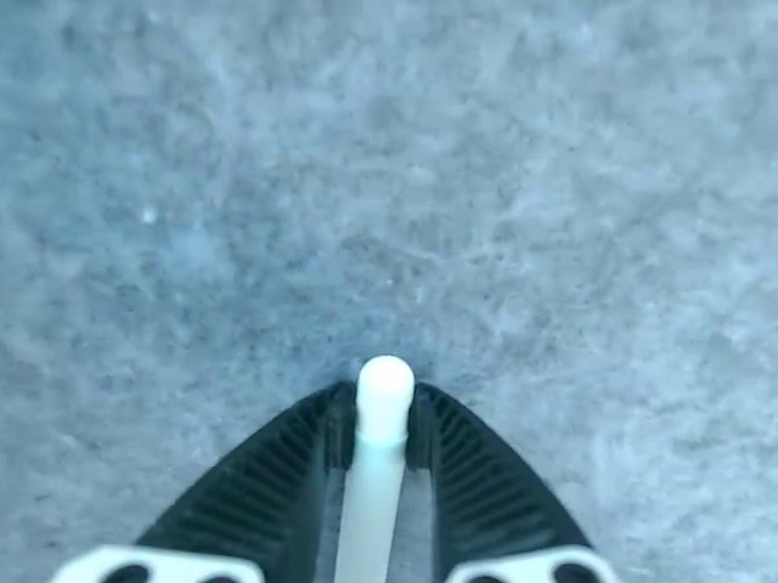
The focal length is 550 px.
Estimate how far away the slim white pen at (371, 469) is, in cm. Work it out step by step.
Real size ≈ 1.1 cm
Opposite edges: (350, 467), (402, 474)
Apparent size = √((402 − 350)² + (474 − 467)²) = 52 px
Depth = focal length × real size ÷ apparent size = 550 × 1.1 ÷ 52 = 11.6 cm
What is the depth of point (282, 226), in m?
0.102
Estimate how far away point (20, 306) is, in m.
0.108
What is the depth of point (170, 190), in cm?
9.9
